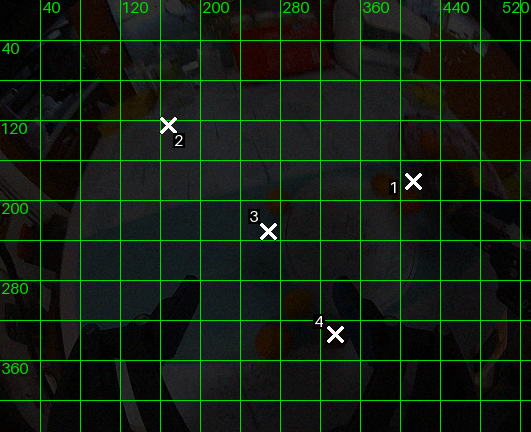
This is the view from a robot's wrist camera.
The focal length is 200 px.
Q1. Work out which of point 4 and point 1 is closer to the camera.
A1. point 4

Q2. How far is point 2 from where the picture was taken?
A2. 406 millimetres

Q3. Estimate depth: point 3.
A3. 271 millimetres

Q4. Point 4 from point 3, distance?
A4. 155 millimetres

